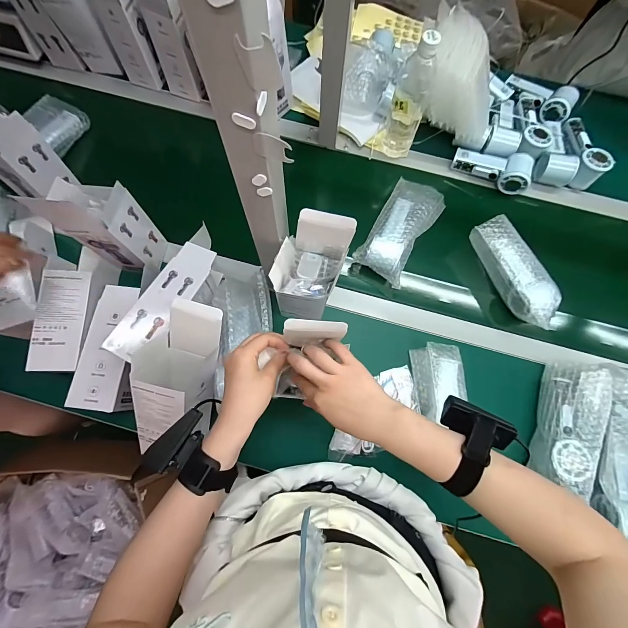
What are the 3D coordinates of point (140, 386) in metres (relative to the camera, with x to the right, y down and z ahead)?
(-0.216, 0.090, 0.402)

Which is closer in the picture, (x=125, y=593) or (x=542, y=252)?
(x=125, y=593)

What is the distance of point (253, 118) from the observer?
23.5 cm

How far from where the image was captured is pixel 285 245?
1.368 feet

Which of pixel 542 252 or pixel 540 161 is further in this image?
pixel 542 252

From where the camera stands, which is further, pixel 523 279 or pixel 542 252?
pixel 542 252

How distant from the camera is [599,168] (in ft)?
2.03

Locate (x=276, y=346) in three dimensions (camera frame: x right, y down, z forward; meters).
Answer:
(-0.046, 0.039, 0.391)

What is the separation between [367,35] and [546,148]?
1.500ft

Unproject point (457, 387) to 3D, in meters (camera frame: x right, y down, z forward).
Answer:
(0.232, 0.119, 0.520)

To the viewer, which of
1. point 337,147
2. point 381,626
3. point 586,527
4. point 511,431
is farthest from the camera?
point 337,147

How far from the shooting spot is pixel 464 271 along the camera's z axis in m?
0.70

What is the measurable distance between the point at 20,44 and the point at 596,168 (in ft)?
4.01

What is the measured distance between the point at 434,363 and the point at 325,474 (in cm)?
24.4

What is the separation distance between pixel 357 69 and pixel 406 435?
0.69 metres

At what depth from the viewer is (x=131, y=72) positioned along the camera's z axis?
2.285ft

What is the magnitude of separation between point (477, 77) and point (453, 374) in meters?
0.50

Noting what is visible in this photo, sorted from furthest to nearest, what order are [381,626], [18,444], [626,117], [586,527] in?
[18,444] > [626,117] > [586,527] > [381,626]

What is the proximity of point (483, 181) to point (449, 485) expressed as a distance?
1.995 ft

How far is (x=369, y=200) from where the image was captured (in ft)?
2.73

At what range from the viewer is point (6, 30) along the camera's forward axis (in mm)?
679

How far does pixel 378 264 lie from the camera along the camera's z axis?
0.59 metres

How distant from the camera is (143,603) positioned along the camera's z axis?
291 mm
